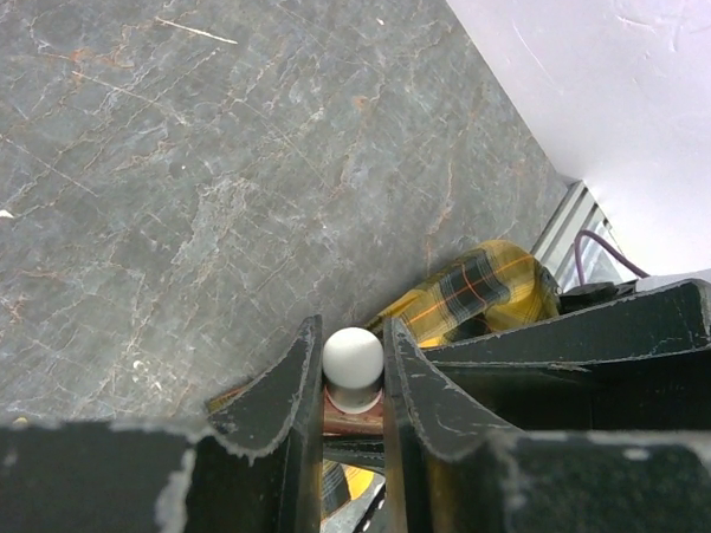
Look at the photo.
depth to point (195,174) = 39.8 cm.
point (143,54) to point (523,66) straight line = 51.7 cm.
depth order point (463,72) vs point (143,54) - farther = Point (463,72).
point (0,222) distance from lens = 31.4 cm.
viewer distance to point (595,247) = 73.5 cm.
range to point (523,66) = 70.6 cm.
